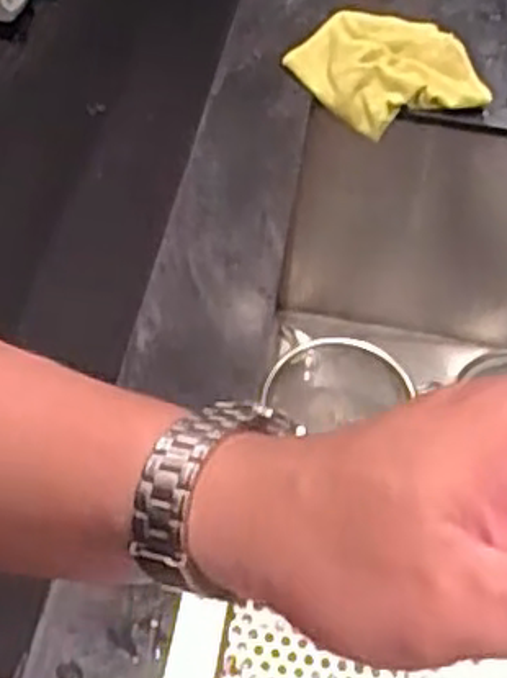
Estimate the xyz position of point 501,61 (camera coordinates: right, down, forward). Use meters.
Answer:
(0.255, -0.285, 0.950)

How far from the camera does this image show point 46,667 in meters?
0.51

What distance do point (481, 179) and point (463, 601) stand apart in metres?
0.74

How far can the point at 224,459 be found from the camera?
0.29 metres

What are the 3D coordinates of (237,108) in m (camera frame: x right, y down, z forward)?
(-0.014, -0.207, 0.849)

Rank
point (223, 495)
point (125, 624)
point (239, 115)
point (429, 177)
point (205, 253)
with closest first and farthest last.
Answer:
point (223, 495) → point (125, 624) → point (205, 253) → point (239, 115) → point (429, 177)

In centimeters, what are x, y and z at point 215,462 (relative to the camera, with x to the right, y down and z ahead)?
(-1.1, 3.5, 28.7)

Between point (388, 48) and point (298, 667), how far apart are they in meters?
0.56

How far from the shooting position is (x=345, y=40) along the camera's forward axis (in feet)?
2.84

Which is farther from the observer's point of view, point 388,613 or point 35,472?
point 35,472

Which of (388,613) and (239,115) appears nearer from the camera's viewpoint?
(388,613)

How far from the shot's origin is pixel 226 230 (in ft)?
2.39

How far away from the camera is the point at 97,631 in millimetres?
526

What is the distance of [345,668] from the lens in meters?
0.58

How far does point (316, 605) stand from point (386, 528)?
1.17 inches

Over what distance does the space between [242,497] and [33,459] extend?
0.08 m

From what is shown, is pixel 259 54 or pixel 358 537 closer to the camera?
pixel 358 537

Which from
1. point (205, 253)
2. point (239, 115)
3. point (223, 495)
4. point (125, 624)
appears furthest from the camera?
point (239, 115)

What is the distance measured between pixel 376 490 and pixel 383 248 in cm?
78.7

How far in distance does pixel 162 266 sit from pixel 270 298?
3.25 inches

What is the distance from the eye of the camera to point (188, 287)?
2.327 feet

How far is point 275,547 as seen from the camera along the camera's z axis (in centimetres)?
26.1

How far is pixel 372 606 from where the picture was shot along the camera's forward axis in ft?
0.80
